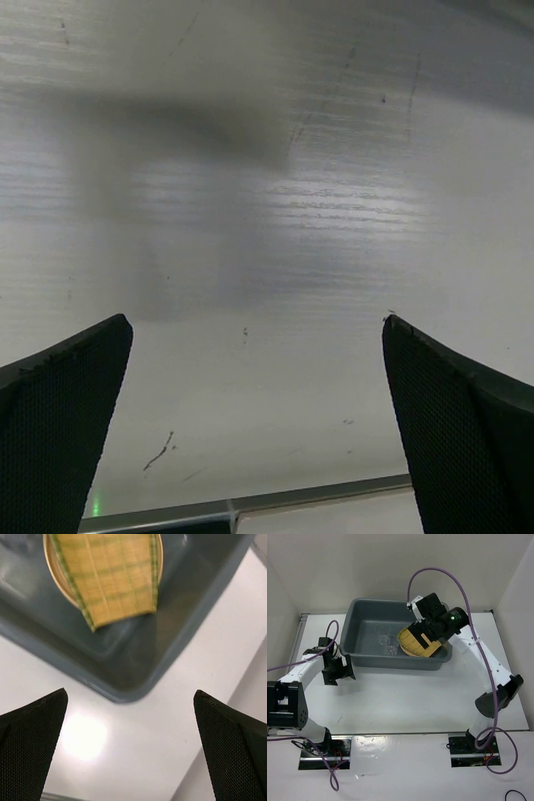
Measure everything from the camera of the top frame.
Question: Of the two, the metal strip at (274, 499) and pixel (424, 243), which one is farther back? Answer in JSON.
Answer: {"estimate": "metal strip at (274, 499)"}

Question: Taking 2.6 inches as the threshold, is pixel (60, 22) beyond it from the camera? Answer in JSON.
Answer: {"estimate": true}

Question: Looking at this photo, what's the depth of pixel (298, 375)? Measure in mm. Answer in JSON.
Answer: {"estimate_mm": 252}

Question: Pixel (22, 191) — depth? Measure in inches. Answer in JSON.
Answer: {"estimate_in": 6.1}

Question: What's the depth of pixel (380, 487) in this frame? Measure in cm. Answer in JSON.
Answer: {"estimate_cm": 35.8}

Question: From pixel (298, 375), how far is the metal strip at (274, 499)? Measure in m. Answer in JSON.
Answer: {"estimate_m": 0.140}

